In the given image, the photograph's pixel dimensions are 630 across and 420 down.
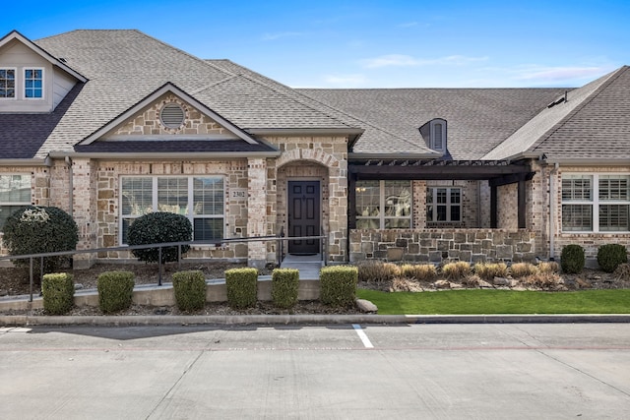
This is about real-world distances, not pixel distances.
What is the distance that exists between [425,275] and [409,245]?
4.74 ft

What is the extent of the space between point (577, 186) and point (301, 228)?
8.93 metres

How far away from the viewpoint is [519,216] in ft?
55.3

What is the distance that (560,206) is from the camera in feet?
53.5

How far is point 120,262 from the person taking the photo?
51.4 ft

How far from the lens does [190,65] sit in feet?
67.9

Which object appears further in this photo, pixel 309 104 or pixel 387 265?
pixel 309 104

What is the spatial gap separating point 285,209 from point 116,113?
255 inches

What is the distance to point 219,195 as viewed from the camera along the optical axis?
1577cm

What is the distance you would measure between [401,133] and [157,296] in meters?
12.1

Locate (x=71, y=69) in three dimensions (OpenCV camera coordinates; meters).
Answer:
(-8.74, -5.05, 18.59)

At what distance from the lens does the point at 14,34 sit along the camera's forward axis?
55.5ft

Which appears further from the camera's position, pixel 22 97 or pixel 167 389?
pixel 22 97

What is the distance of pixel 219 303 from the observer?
12031 mm

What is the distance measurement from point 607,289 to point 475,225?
24.6 ft

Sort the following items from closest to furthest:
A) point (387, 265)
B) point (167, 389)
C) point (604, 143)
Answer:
point (167, 389), point (387, 265), point (604, 143)

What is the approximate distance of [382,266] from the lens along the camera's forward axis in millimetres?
13875

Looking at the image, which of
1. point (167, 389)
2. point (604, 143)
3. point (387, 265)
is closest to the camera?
point (167, 389)

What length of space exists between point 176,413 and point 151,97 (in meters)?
11.5

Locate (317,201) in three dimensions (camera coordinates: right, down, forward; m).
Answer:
(0.08, -0.30, 17.28)

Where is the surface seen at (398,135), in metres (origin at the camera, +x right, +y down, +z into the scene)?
(3.18, -2.86, 19.83)

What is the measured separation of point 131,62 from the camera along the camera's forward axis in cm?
2083

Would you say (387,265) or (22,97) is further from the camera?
(22,97)
